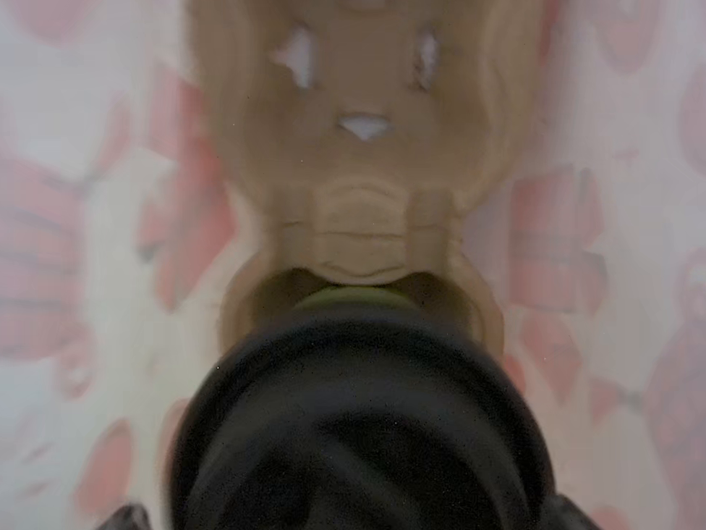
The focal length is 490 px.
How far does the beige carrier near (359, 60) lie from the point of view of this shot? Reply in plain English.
The beige carrier near (359, 60) is at a depth of 16.1 centimeters.
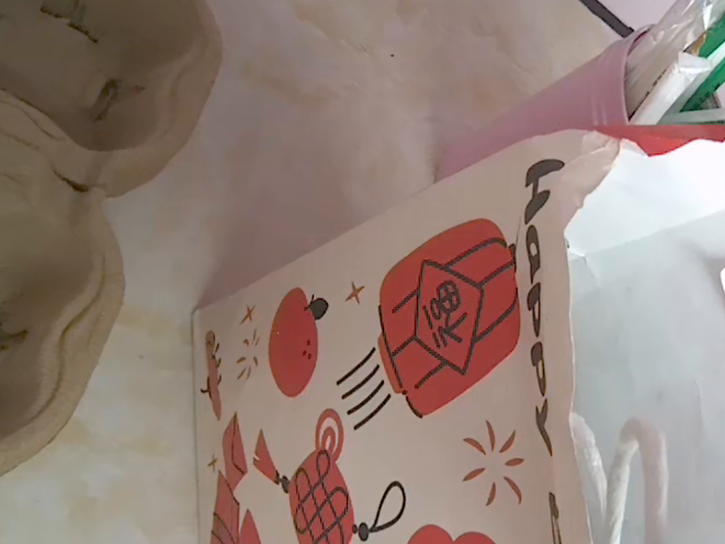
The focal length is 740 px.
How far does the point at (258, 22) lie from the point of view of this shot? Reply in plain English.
The point at (258, 22) is at a depth of 44.1 centimeters.
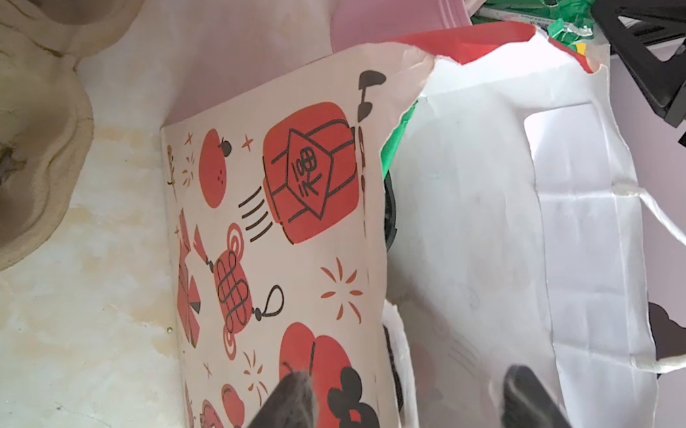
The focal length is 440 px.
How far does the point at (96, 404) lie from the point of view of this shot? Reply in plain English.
The point at (96, 404) is at a depth of 31.6 centimeters.
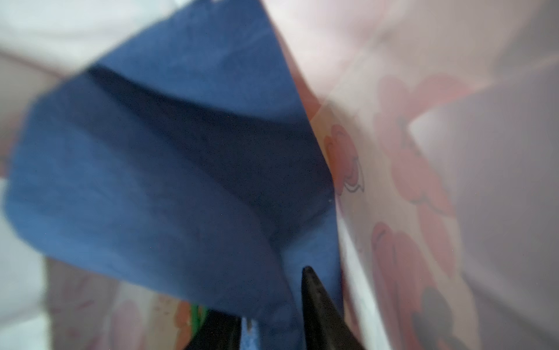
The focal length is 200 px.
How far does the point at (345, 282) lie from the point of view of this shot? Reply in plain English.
The point at (345, 282) is at a depth of 13.6 centimeters.
